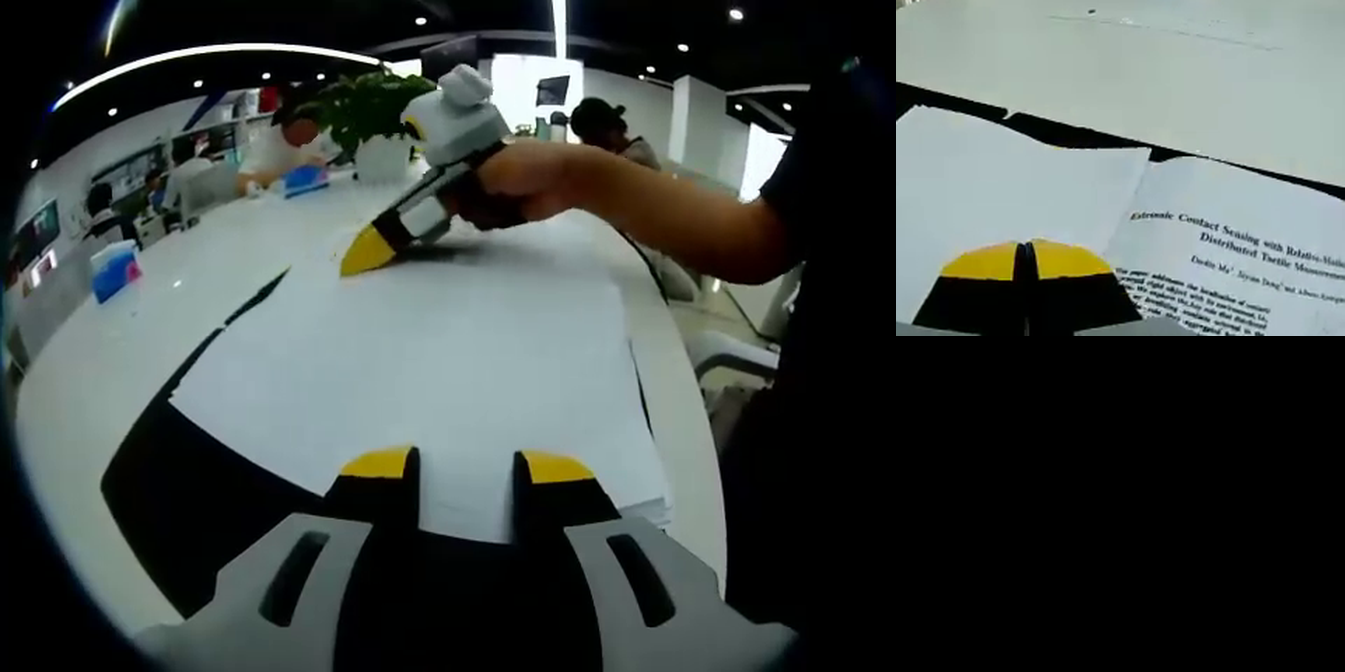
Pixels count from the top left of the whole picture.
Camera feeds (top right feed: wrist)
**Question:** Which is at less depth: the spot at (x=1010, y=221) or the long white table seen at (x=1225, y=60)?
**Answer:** The spot at (x=1010, y=221) is nearer.

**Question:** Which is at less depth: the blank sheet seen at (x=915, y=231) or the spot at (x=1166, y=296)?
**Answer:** The spot at (x=1166, y=296) is nearer.

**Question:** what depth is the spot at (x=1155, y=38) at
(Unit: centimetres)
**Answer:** It's about 31.0 cm away.

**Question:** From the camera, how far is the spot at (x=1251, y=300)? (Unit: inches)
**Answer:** 4.4 in, roughly.

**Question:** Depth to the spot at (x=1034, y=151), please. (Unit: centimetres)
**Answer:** I'd estimate 18.6 cm.

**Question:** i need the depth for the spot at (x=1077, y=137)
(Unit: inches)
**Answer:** It's roughly 7.7 in from the lens.

